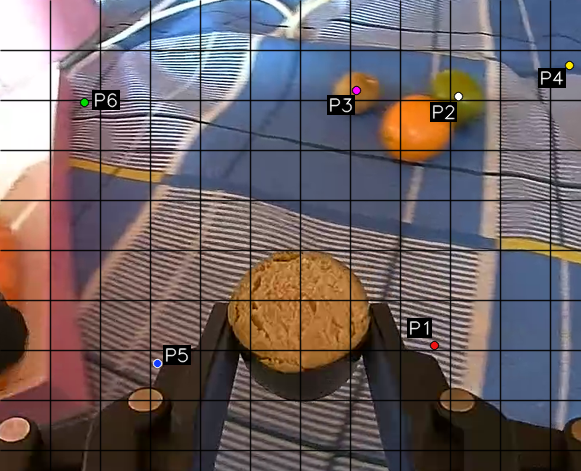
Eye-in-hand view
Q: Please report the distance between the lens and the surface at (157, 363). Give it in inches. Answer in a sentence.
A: It's about 6.9 inches away.
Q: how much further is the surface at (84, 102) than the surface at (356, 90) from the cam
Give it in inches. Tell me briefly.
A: 2.8 inches, approximately.
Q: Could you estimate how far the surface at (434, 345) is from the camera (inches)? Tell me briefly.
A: About 6.4 inches from the camera.
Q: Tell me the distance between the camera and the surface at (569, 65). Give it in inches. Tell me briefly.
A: Maybe 10.2 inches.
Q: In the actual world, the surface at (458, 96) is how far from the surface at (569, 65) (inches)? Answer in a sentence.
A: My estimate is 4.8 inches.
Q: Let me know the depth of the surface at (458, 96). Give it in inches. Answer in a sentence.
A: The surface at (458, 96) sits about 9.0 inches away.
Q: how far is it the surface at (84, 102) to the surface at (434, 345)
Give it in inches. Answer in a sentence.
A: It's about 12.3 inches.
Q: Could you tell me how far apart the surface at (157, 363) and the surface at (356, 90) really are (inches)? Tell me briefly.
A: Close to 7.3 inches.
